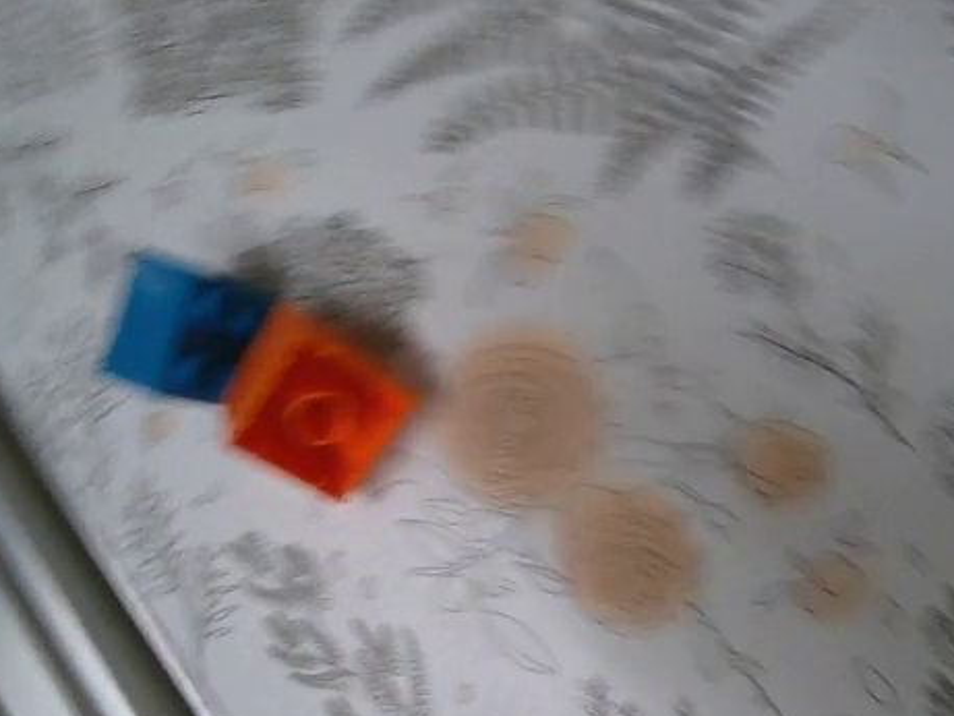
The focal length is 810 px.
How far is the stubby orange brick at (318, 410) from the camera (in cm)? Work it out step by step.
Physical span ≈ 4.1 cm
Endpoints: (243, 360), (382, 453)
Span in the image = sqrt((382 - 243)^2 + (453 - 360)^2) = 167 px
Depth = focal length * physical span / span in the image = 810 * 4.1 / 167 = 19.9 cm
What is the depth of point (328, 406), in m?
0.184
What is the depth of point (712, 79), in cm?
17.5
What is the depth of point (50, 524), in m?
0.240
